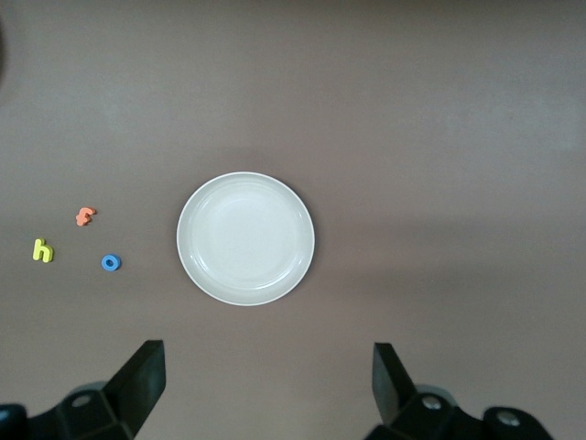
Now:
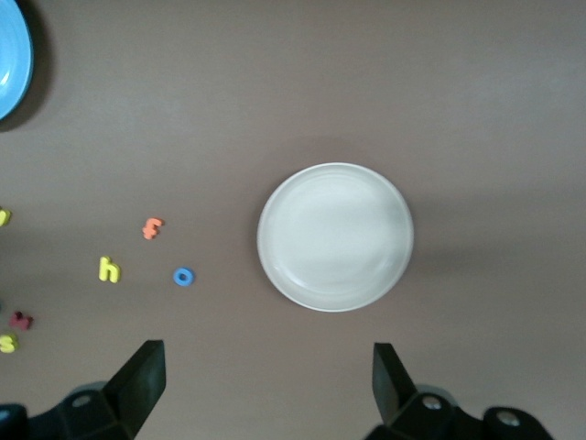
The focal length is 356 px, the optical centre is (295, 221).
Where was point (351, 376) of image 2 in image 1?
[257, 366]
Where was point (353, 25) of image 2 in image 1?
[275, 54]
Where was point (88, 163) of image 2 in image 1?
[30, 152]
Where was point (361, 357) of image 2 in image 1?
[267, 349]
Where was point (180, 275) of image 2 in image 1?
[108, 261]
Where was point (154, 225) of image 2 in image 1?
[86, 214]
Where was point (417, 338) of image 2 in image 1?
[319, 337]
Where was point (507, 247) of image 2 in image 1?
[402, 262]
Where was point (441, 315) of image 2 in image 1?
[341, 318]
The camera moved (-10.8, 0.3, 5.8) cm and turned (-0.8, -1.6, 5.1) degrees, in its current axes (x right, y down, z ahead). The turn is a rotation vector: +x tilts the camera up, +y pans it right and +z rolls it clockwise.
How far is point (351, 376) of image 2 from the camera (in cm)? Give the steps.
Match in image 1: (257, 366)
Lens distortion: small
With the camera's turn undone = (257, 366) rotated by (0.8, 1.6, -5.1) degrees = (280, 362)
Disparity in x = 280 - 351 = -71 px
Pixels from centre = 280 - 295 = -15 px
Depth = (focal length · move right - pixels from centre · move ahead) / disparity = (356 · (-10.8) - (-15) · 5.8) / (-71) = (-3844.8 - (-87)) / (-71) = -3757.8 / (-71) = 52.9 cm
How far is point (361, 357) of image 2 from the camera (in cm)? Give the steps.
Match in image 1: (267, 349)
Lens distortion: small
With the camera's turn undone = (267, 349) rotated by (0.8, 1.6, -5.1) degrees = (288, 345)
Disparity in x = 288 - 361 = -73 px
Pixels from centre = 288 - 295 = -7 px
Depth = (focal length · move right - pixels from centre · move ahead) / disparity = (356 · (-10.8) - (-7) · 5.8) / (-73) = (-3844.8 - (-40.6)) / (-73) = -3804.2 / (-73) = 52.1 cm
